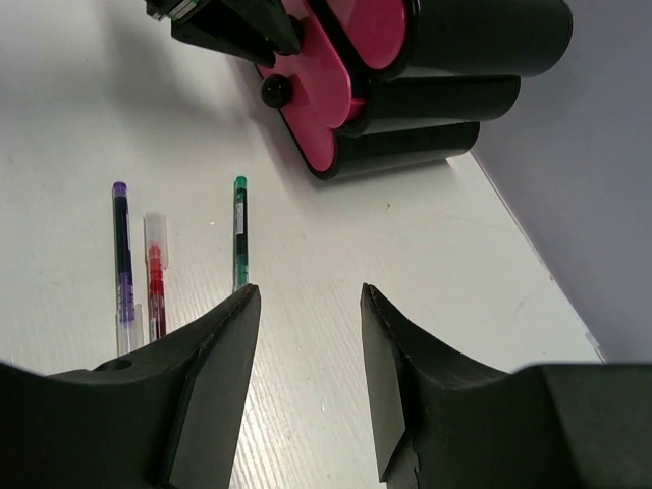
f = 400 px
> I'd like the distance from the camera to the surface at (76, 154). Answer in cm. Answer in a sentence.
Seen from the camera, the surface at (76, 154) lies at a depth of 30.7 centimeters.
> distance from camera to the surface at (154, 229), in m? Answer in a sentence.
The surface at (154, 229) is at a depth of 0.300 meters.
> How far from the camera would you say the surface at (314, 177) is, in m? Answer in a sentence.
In camera coordinates, the surface at (314, 177) has a depth of 0.388 meters.
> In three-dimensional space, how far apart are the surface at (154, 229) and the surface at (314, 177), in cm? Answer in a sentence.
The surface at (154, 229) and the surface at (314, 177) sit about 15.7 centimeters from each other.
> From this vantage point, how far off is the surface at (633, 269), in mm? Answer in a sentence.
The z-distance from the camera to the surface at (633, 269) is 407 millimeters.
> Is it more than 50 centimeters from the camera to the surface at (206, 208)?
Nope.
